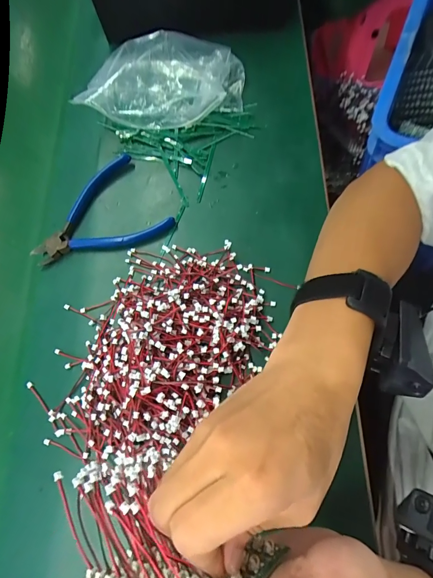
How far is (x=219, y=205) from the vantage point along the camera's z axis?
365 millimetres

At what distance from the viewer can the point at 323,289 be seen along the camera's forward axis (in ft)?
0.783

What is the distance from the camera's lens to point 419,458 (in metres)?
0.363

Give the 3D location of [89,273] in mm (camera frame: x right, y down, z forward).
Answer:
(-128, -16, 350)

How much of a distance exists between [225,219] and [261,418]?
0.234 m

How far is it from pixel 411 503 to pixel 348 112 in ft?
2.444

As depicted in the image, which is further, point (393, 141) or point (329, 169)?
point (329, 169)

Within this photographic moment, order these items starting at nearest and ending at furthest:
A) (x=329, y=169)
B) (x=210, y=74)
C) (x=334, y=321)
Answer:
1. (x=334, y=321)
2. (x=210, y=74)
3. (x=329, y=169)

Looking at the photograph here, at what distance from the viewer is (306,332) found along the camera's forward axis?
220 mm

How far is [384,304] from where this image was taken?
8.81 inches

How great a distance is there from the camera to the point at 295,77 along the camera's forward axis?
1.349ft

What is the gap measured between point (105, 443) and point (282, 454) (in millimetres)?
189

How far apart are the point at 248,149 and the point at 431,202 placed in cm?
20.1

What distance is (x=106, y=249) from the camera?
1.162 feet

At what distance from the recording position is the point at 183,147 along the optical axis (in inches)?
15.32

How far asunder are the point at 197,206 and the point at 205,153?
65 millimetres

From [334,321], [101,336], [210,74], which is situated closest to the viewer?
[334,321]

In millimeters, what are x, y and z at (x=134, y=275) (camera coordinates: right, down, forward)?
(-81, -13, 343)

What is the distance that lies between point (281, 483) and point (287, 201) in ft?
0.910

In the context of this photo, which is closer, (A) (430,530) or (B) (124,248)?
(A) (430,530)

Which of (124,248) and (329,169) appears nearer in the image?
(124,248)

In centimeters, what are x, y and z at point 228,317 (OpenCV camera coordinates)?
(1.0, 2.5, 30.0)

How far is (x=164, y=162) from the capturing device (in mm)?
387
